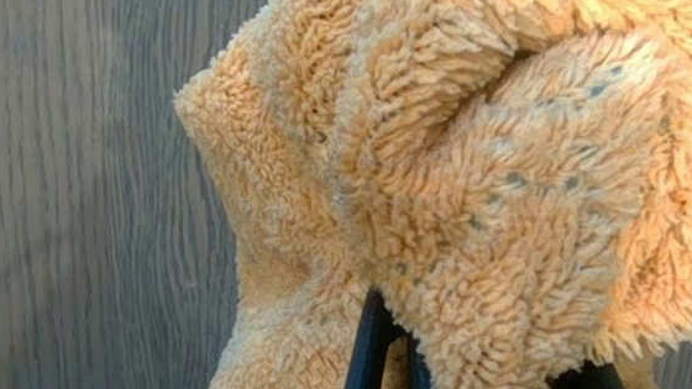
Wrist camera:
Query: I'd like the distance from the camera to point (x=147, y=246). Roughly is fine.
Result: 434 mm
Query: How far apart are point (x=148, y=36) and point (x=218, y=293) in real space, point to point? Roughly is fine.
Result: 136 mm
Query: Tell me how far into the scene point (x=56, y=293) sits, measured from the camera. Roughly is fine.
Result: 449 mm
Query: Give me the range from the camera to point (x=218, y=293). Roughly is fine.
Result: 438 mm
Query: How far into the scene is point (x=148, y=36), counting from the camera? Roughly is fine.
Result: 399 mm
Query: Find the distance between point (x=95, y=205) and the camera. Roughly is fine.
Result: 430 mm
